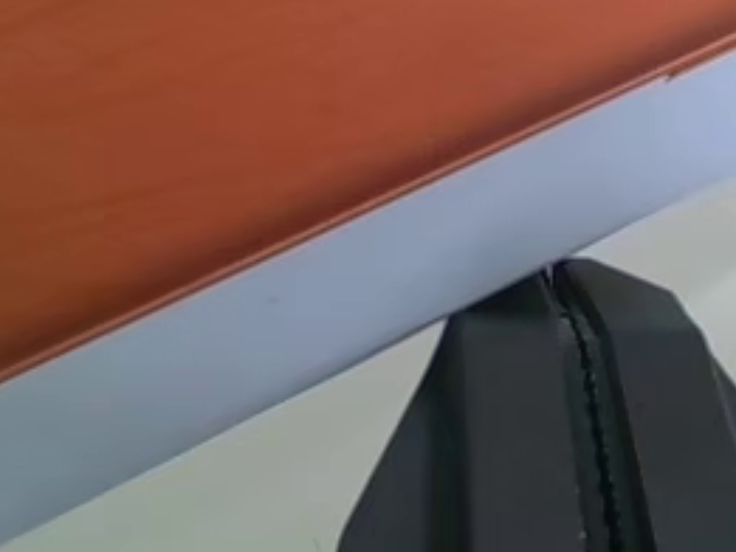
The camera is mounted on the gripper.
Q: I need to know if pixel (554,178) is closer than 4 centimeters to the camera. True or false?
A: False
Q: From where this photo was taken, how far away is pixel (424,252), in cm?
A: About 8.5 centimeters
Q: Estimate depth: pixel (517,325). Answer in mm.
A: About 84 millimeters
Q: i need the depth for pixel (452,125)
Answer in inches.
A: About 3.5 inches
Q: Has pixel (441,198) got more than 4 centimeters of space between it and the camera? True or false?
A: True
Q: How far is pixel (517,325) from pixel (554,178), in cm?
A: About 1.2 centimeters
